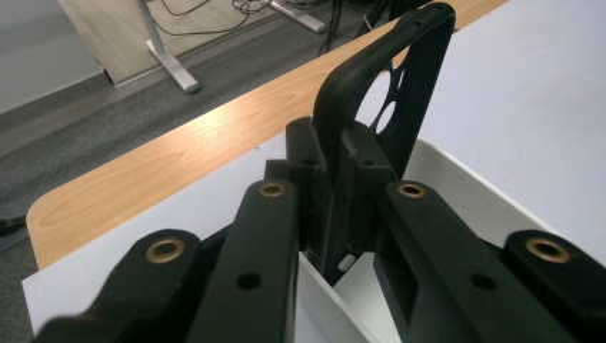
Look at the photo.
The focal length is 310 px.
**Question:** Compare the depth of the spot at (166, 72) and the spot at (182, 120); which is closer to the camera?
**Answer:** spot at (182, 120)

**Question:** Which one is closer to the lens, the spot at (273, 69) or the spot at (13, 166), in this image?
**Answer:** spot at (13, 166)

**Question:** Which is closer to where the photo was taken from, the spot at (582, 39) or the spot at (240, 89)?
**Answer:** spot at (582, 39)

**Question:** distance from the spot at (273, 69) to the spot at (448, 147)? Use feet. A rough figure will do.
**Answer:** 4

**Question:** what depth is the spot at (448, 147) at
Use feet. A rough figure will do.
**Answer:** 1

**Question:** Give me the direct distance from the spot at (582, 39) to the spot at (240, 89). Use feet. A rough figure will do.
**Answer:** 4

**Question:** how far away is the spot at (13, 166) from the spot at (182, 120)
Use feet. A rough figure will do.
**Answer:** 2

